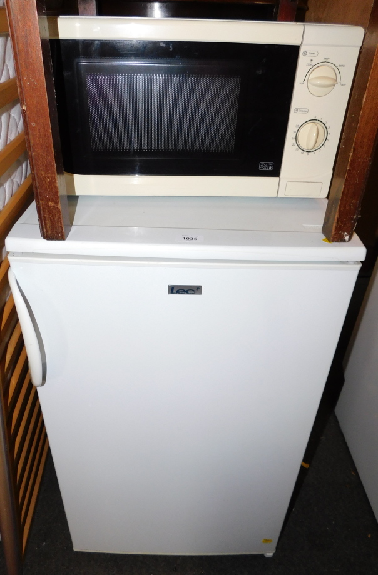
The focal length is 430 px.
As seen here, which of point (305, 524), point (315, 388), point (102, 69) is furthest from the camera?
point (305, 524)

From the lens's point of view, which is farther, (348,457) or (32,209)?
(348,457)

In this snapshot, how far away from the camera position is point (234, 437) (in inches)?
38.7

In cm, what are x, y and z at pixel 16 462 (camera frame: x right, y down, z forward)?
(-42, 43, 105)

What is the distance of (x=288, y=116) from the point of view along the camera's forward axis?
31.8 inches

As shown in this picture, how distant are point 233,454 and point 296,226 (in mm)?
557

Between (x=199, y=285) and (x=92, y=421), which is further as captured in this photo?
(x=92, y=421)

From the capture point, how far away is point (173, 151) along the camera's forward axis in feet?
2.76

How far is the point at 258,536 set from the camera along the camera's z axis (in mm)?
1186

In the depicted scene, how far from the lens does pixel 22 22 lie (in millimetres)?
593

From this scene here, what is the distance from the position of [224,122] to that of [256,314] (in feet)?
1.23

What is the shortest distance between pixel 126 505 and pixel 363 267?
1.45 meters

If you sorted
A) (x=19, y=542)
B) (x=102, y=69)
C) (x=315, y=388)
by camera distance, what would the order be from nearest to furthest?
(x=102, y=69) < (x=315, y=388) < (x=19, y=542)

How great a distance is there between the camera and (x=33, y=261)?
0.74m

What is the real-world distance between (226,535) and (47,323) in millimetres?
811

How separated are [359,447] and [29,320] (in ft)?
3.94

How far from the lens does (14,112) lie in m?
0.95

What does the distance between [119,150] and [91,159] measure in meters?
0.06

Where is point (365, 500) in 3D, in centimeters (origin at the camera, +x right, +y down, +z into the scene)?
(58, 70, 141)

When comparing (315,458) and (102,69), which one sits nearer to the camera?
(102,69)

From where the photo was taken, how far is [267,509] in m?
1.12

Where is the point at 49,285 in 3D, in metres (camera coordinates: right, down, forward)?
(-0.25, 0.00, 0.77)

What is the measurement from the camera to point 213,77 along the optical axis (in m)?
0.78
